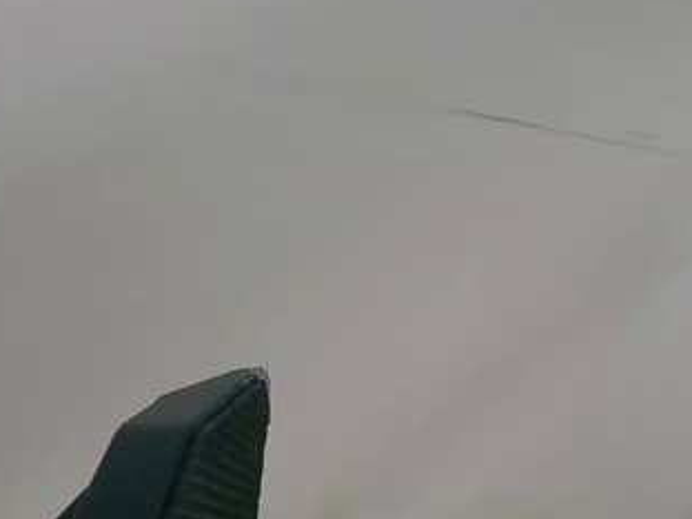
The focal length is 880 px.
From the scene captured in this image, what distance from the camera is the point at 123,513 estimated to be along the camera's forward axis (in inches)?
2.67

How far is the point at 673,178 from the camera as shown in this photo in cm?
26.4

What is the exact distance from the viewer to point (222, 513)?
8.1 centimetres

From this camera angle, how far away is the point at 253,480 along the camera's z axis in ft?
0.308

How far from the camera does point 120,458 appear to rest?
7.4cm
